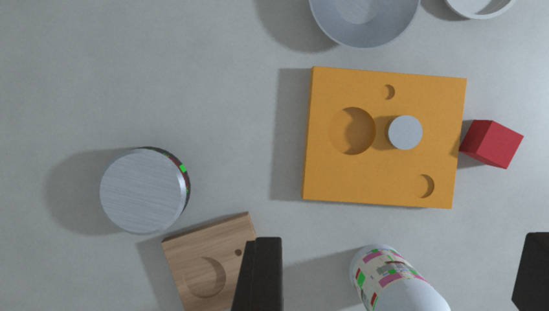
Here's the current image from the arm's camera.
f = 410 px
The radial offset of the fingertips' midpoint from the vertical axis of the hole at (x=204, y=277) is 15.6 cm.
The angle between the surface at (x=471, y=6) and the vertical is 90°.
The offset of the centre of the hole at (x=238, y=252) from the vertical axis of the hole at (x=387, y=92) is 22.0 cm.
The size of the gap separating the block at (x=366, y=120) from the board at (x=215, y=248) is 5.7 cm.
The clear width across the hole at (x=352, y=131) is 4.8 cm.
